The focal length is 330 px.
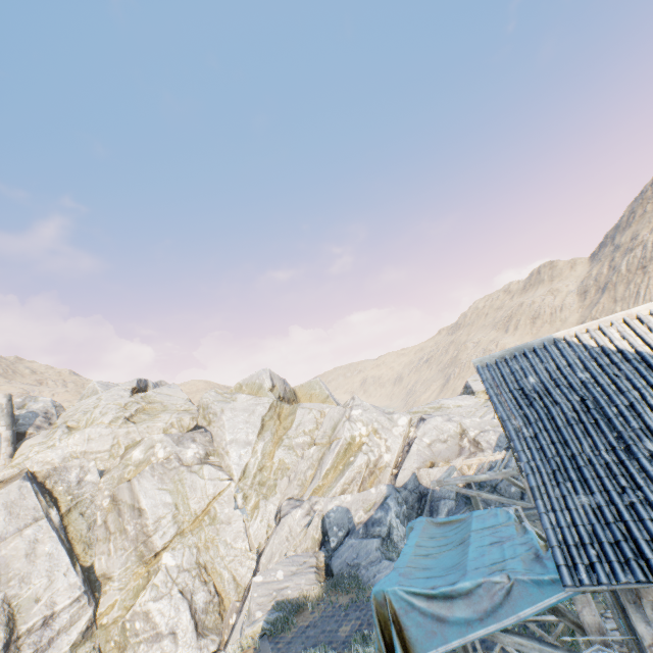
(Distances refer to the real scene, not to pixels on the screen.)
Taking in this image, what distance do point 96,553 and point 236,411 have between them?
473 inches

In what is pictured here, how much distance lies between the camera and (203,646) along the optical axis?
17.2m

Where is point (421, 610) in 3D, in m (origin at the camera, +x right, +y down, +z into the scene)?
(1.58, 4.71, 5.41)

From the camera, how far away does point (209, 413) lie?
27703mm

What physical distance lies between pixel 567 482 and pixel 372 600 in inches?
155

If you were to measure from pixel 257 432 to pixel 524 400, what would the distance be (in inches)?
888

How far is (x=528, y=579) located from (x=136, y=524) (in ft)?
79.1

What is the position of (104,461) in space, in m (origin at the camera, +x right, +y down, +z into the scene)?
(-16.80, 10.24, 24.72)

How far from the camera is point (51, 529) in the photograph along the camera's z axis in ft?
66.9

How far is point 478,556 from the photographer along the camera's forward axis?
5840 mm

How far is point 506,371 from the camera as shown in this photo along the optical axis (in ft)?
21.4

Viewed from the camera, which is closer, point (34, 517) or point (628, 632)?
point (628, 632)

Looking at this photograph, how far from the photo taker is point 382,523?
15.5m

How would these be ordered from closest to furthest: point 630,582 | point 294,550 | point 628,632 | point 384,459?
point 630,582, point 628,632, point 294,550, point 384,459

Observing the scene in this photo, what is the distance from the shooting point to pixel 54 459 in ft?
77.7

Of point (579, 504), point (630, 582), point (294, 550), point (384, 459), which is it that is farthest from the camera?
point (384, 459)

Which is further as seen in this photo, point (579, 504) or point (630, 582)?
point (579, 504)

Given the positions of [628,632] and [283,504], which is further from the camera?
[283,504]

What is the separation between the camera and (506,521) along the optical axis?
679 centimetres

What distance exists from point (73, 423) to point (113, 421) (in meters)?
3.02

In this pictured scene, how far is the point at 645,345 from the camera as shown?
554cm

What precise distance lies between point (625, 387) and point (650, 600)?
2.87 m

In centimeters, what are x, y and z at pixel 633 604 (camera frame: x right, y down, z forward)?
(382, 346, 407)
